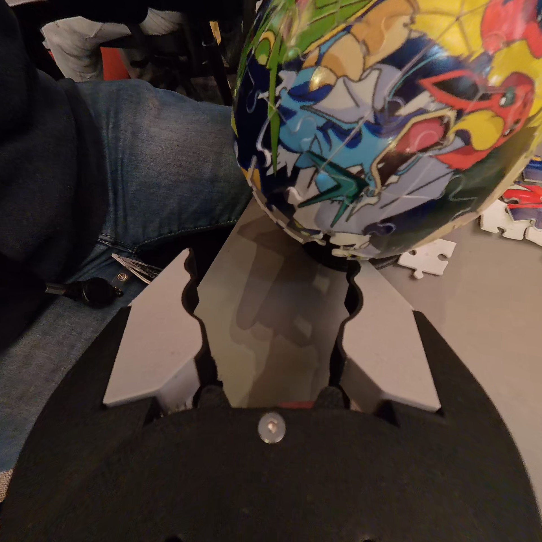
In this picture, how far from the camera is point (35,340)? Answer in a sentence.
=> Measured from the camera, point (35,340) is 0.216 metres away.
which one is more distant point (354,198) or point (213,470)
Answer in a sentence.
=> Between point (354,198) and point (213,470), the one lying at greater depth is point (354,198).
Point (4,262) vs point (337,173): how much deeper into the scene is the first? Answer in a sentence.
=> The difference in camera distance, point (4,262) minus point (337,173), is 0.108 metres.
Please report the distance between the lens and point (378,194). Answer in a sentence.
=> From the viewpoint of this photo, point (378,194) is 0.072 metres away.
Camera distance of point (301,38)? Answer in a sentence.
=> The camera sees point (301,38) at a depth of 0.065 metres.
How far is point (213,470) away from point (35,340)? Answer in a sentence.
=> Point (213,470) and point (35,340) are 0.275 metres apart.
